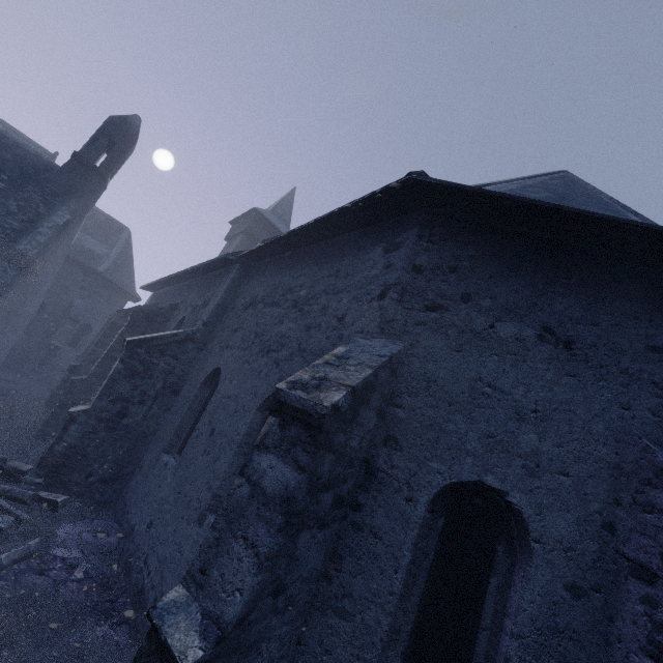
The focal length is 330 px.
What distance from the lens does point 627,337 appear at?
3.83m

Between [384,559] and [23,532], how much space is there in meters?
6.48

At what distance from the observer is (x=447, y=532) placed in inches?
136

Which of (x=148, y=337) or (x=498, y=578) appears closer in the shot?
(x=498, y=578)

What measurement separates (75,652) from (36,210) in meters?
12.8

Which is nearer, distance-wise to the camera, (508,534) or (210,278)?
(508,534)

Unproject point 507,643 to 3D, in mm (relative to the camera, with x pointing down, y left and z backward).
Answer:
(2832, -1592, -3006)

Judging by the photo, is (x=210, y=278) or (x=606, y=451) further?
(x=210, y=278)

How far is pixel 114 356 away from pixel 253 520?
10.8 m

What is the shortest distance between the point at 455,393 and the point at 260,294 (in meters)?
5.34

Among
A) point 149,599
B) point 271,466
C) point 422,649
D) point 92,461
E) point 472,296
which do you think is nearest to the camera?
point 271,466

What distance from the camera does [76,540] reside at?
614cm

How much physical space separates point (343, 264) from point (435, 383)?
277cm

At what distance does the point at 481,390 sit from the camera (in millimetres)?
3838

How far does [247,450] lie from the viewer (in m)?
5.29

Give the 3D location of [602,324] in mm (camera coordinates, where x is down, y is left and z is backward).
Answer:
(-80, -3200, -3916)

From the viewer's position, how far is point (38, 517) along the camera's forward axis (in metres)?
6.26

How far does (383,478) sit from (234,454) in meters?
2.60

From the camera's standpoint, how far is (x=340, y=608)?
327cm

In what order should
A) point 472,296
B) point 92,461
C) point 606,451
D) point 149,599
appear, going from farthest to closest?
point 92,461 > point 149,599 > point 472,296 > point 606,451

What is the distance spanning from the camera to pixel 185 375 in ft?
27.8

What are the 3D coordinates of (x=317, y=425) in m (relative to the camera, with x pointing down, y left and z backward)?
(0.80, 0.12, -2.84)

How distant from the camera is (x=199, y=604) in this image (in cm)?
254
